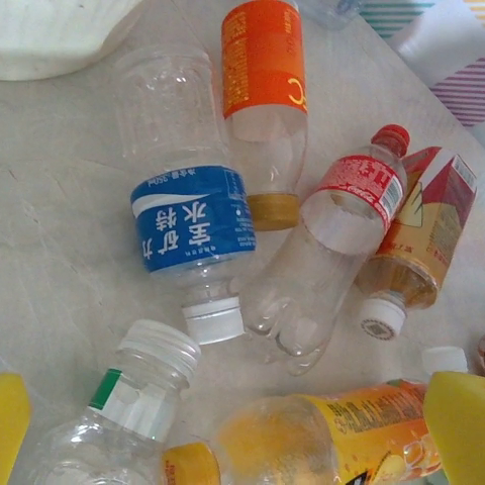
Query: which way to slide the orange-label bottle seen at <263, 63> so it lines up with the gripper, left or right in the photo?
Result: Left.
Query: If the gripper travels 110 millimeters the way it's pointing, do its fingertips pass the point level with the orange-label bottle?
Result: No.
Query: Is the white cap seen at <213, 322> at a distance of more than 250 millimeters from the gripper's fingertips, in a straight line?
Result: No.
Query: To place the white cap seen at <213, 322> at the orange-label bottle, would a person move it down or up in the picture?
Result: Up.
